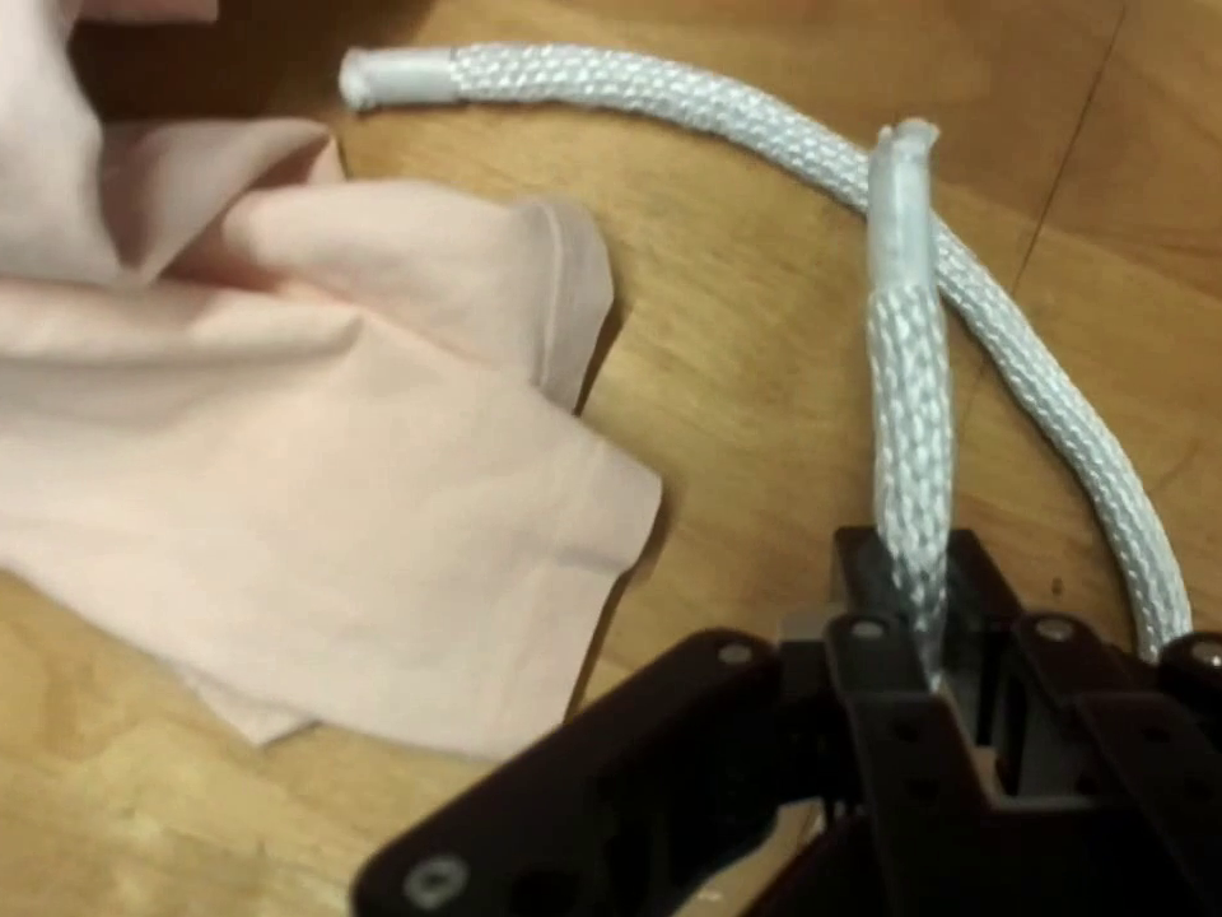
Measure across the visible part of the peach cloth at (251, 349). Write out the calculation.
Actual size: about 13.2 cm
Edge pixels: (130, 644), (337, 143)
Size in pixels = sqrt((337 - 130)^2 + (644 - 143)^2) = 542 px
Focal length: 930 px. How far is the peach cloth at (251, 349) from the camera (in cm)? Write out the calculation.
Distance = focal length * actual size / size in pixels = 930 * 13.2 / 542 = 22.6 cm
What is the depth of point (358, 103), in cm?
24.2
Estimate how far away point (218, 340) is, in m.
0.198
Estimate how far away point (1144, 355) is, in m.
0.256
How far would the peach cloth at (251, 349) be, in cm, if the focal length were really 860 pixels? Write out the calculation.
Distance = focal length * actual size / size in pixels = 860 * 13.2 / 542 = 20.9 cm
